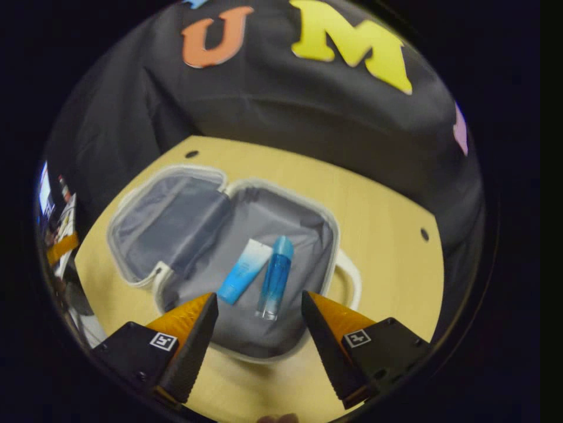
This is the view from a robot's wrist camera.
depth from camera for the spot at (195, 340)
Give it in mm. Format: JSON
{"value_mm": 71}
What's the camera depth reading for the spot at (121, 337), in mm? Format: JSON
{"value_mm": 46}
What is the distance between the camera and the spot at (152, 339), in mm? Format: JSON
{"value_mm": 53}
Okay, the spot at (248, 188) versus the spot at (332, 333): which one's closer to the camera? Format: JSON
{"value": "spot at (332, 333)"}
